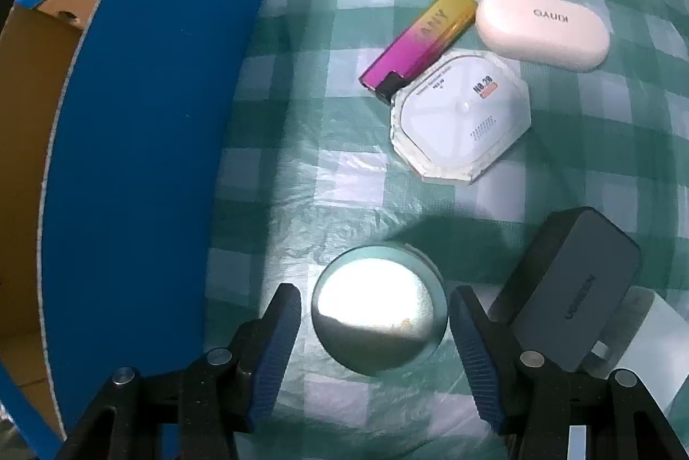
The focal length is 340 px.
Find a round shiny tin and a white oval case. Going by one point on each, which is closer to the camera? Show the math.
Round shiny tin: pixel (380, 315), depth ≈ 10.3 cm
White oval case: pixel (543, 30), depth ≈ 13.2 cm
Compare the depths: 10.3 < 13.2
Answer: round shiny tin
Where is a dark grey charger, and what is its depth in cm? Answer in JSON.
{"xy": [572, 287], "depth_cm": 11.2}
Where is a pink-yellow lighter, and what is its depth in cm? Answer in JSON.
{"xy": [421, 40], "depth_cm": 15.7}
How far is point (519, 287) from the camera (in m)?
0.131
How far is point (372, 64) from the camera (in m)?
0.161
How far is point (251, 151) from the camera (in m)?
0.179
